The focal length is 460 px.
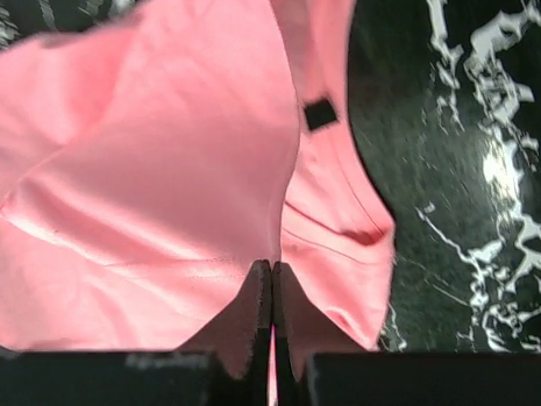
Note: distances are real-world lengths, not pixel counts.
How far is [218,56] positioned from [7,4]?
18.2 cm

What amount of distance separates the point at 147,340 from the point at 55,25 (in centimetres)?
28.4

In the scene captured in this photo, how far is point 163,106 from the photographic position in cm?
27.2

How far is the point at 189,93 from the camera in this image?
26.2 cm

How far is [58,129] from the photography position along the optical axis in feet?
1.093

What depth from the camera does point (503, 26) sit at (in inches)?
8.38

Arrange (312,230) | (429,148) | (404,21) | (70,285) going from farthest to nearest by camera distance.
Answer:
1. (70,285)
2. (312,230)
3. (429,148)
4. (404,21)

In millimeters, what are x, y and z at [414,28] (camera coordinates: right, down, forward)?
(73, -88, 228)

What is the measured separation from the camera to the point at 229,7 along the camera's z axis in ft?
0.776

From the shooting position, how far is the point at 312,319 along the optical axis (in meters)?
0.093

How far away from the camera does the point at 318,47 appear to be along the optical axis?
243 millimetres

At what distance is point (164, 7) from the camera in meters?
0.263

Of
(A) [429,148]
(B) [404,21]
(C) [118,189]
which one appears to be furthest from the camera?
(C) [118,189]

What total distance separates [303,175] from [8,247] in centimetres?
34.1

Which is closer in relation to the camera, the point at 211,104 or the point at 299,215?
the point at 211,104

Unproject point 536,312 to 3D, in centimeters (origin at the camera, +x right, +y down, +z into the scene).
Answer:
(16.3, 6.7, 27.2)

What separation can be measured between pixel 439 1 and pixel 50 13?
0.249m

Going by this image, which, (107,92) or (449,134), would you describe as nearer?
(449,134)

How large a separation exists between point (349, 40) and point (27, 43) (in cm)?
23.4

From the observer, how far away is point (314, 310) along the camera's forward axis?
9.9 centimetres

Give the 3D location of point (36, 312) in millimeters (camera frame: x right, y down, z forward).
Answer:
(-255, 120, 496)

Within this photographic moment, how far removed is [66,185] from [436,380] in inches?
11.77

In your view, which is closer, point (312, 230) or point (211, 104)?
point (211, 104)
